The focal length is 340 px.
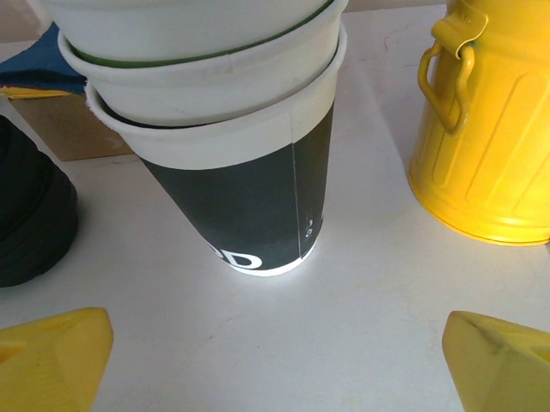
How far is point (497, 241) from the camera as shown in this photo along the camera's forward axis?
0.170m

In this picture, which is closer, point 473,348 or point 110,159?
point 473,348

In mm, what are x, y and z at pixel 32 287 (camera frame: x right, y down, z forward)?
(-142, 48, 197)

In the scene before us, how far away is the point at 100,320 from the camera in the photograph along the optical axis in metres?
0.090

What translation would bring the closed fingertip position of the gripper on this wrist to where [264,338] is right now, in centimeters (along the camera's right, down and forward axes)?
(-0.6, 2.9, 6.5)

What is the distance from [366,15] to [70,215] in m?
0.339

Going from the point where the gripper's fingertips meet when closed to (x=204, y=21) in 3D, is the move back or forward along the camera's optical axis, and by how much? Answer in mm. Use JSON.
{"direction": "back", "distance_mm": 24}

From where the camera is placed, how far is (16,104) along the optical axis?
0.226m

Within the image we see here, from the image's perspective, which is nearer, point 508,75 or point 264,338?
point 508,75

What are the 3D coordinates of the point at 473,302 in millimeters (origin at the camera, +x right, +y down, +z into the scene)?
(93, 45, 155)

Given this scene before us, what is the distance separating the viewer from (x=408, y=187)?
202 mm

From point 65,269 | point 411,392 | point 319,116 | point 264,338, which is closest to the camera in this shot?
point 319,116

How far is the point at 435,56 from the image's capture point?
5.49 inches

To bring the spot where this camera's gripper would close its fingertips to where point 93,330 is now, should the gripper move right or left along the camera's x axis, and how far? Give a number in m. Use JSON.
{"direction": "left", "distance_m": 0.048}

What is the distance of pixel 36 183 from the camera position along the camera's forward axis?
183 millimetres

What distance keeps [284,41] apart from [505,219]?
142mm

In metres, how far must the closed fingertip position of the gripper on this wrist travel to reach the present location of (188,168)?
0.053

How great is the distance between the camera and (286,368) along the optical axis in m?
0.149

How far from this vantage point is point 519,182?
5.57 inches

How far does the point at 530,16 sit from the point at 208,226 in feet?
0.417

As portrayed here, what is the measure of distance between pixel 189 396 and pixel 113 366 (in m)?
0.043

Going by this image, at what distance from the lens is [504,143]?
13.3 cm

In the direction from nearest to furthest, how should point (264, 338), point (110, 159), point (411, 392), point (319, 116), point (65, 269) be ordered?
1. point (319, 116)
2. point (411, 392)
3. point (264, 338)
4. point (65, 269)
5. point (110, 159)

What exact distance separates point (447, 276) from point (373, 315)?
42mm

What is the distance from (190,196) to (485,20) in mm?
114

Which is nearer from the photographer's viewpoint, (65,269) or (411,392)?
(411,392)

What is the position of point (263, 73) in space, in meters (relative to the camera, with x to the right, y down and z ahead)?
(-0.002, -0.032, 0.082)
